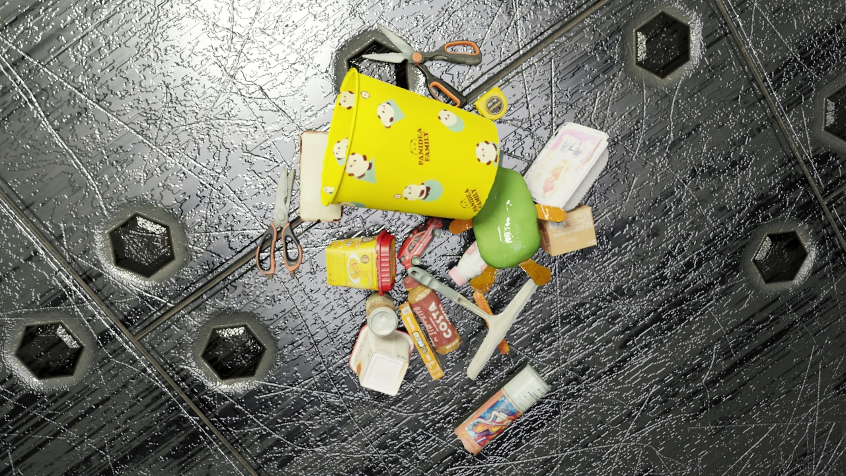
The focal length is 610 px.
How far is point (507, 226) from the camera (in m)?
1.091
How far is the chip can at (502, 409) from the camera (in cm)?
128.7
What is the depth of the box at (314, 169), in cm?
114.2
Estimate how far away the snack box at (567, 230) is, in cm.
120.9
